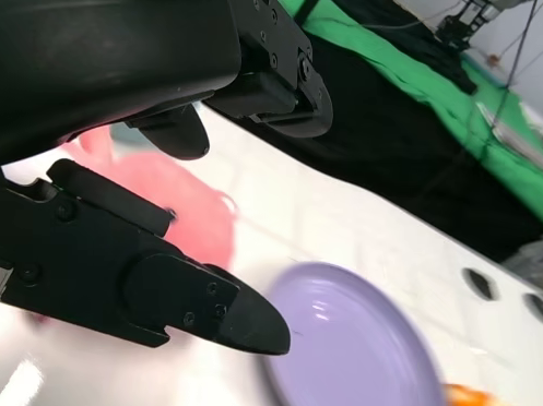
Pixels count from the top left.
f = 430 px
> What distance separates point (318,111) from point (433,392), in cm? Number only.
37.3
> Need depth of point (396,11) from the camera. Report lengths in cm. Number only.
114.0
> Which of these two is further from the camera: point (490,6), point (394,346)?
point (490,6)
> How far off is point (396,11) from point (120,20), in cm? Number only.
122.7
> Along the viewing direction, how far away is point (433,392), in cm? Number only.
42.7
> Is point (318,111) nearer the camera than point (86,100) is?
no
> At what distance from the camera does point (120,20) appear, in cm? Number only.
6.5
